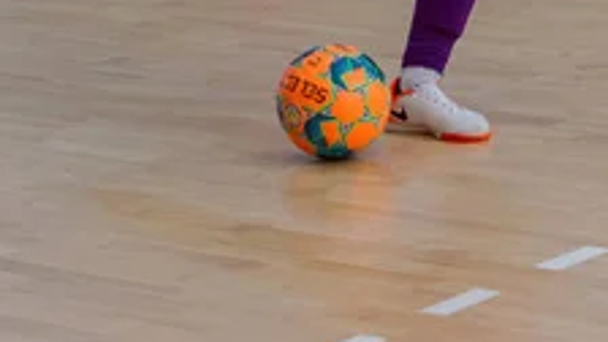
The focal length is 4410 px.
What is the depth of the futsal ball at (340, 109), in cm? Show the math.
Opposite edges: (333, 44), (333, 161)
Physical span ≈ 20.7 cm
Apparent span = 161 - 44 = 117 px
Depth = focal length * physical span / apparent span = 4410 * 20.7 / 117 = 780.2 cm
